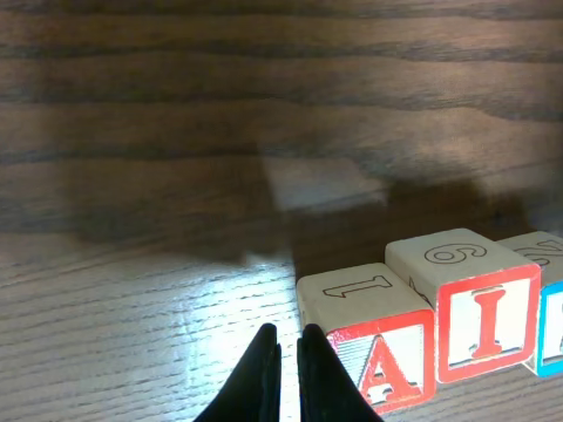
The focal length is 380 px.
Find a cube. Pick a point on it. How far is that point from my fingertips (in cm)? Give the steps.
Where the fingertips would meet: at (282, 346), depth ~ 9.5 cm
Cube: at (475, 279), depth ~ 9.6 cm
Ahead = object depth - fingertip depth = 9.6 - 9.5 = 0.1 cm
Right of the fingertips ~ 4.9 cm
Down from the fingertips ~ -1.6 cm
Distance = sqrt(ahead**2 + right**2 + down**2) = sqrt(0.1**2 + 4.9**2 + (-1.6)**2) = 5.2 cm
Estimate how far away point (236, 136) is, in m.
0.104
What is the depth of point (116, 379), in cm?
11.5
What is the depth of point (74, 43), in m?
0.090
